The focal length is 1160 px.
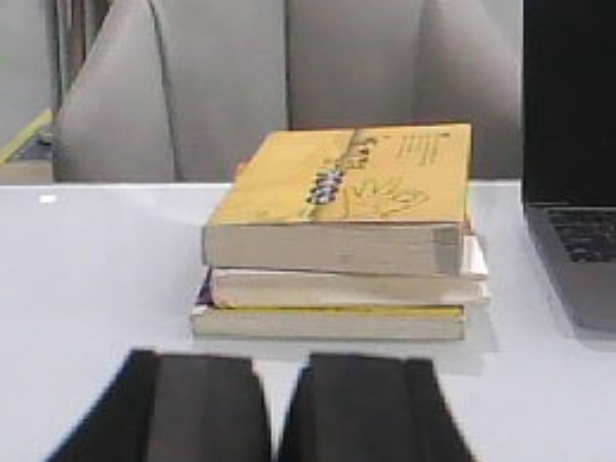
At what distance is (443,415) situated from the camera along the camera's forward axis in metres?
0.106

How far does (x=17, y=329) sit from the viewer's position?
676 millimetres

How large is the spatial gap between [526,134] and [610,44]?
0.277 ft

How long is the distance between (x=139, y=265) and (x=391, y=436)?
674 millimetres

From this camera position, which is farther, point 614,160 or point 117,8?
point 117,8

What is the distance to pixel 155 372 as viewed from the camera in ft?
0.371

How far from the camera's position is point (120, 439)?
101mm

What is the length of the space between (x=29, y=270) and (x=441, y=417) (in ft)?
2.254

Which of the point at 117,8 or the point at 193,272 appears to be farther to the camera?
the point at 117,8

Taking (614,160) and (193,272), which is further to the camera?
(614,160)

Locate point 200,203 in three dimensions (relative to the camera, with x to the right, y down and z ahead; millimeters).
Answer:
(-81, -21, 882)

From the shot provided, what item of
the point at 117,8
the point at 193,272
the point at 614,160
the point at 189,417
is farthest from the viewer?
the point at 117,8

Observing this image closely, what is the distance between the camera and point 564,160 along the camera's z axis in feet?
2.732

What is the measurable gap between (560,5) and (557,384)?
321 mm

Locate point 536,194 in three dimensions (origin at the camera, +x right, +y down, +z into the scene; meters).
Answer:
(0.163, -0.027, 0.837)

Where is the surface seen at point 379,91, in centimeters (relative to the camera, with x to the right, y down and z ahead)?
(7.3, -14.3, 119.7)

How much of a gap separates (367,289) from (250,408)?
0.541 meters

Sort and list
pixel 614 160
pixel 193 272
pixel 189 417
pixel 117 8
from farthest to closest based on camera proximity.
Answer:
pixel 117 8 > pixel 614 160 > pixel 193 272 > pixel 189 417

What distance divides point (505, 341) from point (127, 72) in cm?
59.3

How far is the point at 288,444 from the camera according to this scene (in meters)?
0.107

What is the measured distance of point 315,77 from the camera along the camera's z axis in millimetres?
1213

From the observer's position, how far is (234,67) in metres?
1.186

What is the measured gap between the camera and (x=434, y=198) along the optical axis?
0.664m
